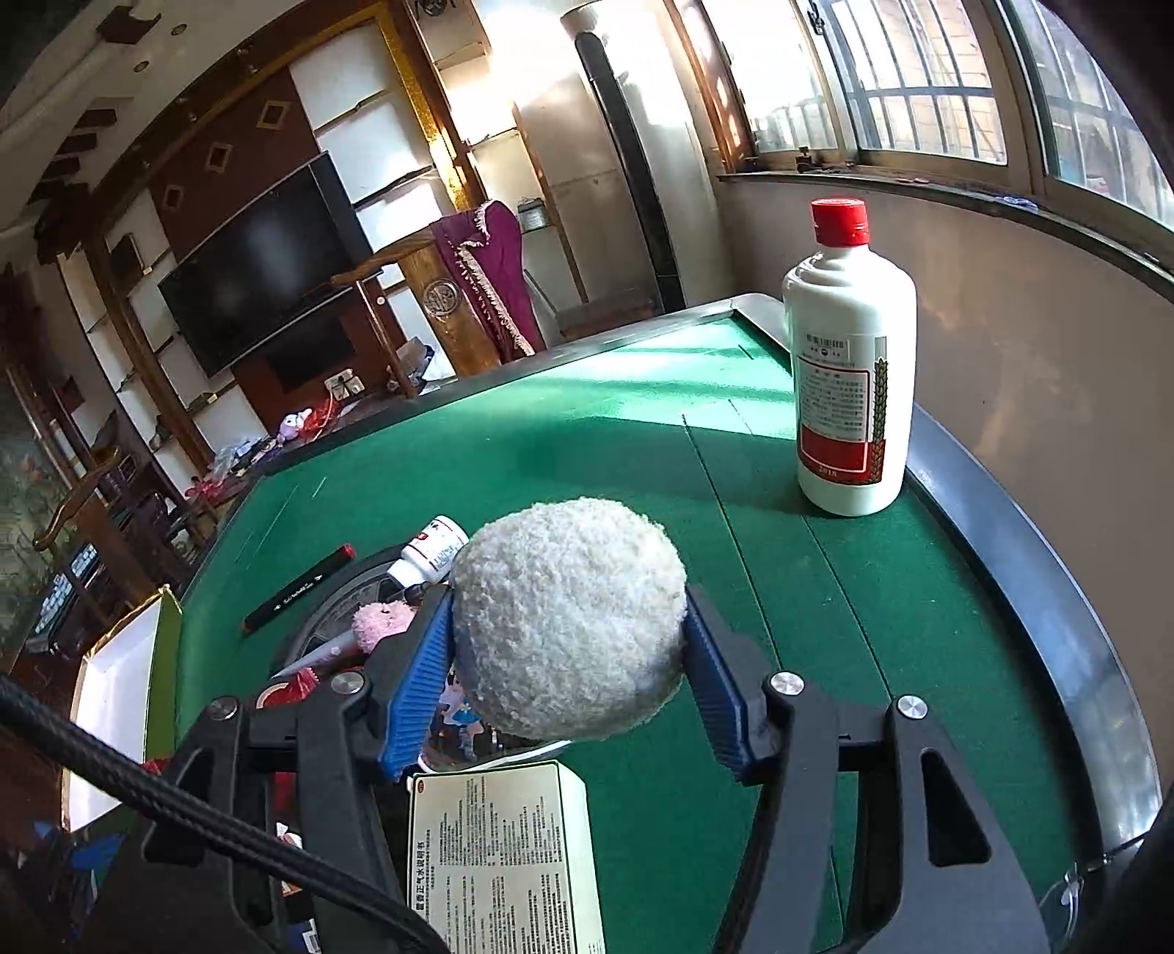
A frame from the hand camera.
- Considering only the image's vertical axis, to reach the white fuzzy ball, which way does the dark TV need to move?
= down
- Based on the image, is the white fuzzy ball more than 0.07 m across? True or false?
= false
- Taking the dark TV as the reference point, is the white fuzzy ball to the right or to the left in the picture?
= right
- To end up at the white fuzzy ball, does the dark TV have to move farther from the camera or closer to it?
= closer
